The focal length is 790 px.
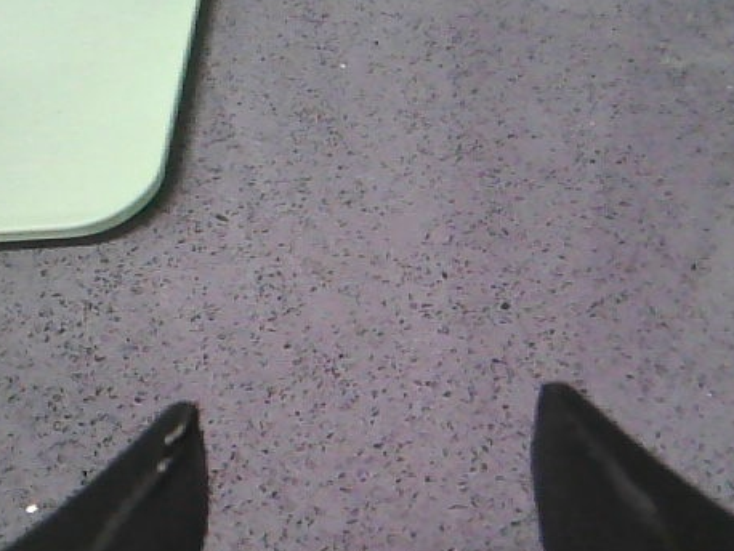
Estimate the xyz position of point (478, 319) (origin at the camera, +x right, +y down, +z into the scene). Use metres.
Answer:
(0.041, 0.016, 0.293)

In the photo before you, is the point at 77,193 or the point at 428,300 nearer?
the point at 428,300

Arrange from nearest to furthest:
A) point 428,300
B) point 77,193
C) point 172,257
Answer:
point 428,300 < point 172,257 < point 77,193

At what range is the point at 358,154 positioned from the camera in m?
0.352

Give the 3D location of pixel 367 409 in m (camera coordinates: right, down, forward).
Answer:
(0.000, 0.046, 0.273)

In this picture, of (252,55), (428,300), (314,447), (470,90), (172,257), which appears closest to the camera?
(314,447)

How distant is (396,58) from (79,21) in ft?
0.590

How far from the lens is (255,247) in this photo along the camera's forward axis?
322mm

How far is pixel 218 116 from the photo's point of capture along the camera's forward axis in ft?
1.232

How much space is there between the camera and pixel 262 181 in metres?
0.346

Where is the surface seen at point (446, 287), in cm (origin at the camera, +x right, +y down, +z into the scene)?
(3.0, 0.5, 30.3)

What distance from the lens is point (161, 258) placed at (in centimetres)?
32.2

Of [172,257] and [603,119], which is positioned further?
[603,119]

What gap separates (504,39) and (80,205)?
0.221 metres

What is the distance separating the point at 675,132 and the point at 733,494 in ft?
0.541

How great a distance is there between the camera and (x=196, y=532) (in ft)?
0.341

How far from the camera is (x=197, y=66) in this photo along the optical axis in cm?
40.2

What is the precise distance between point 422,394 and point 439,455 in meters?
0.023

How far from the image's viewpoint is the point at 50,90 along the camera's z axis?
1.291 ft

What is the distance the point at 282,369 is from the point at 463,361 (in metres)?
0.065

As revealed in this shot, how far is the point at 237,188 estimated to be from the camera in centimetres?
34.4

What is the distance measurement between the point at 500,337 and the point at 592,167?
0.097 meters
